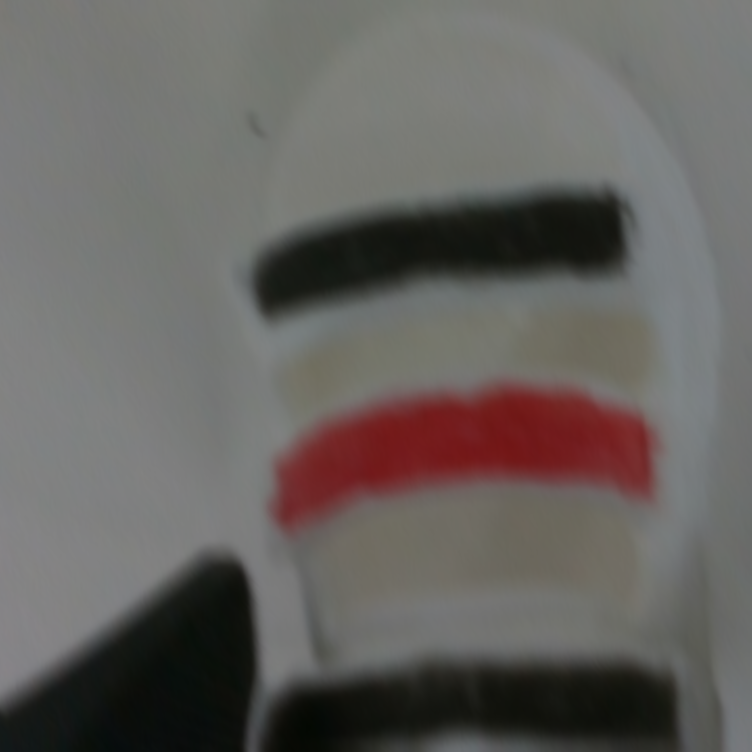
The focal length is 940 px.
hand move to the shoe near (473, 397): 6 mm left; 38 mm up; 16 mm back
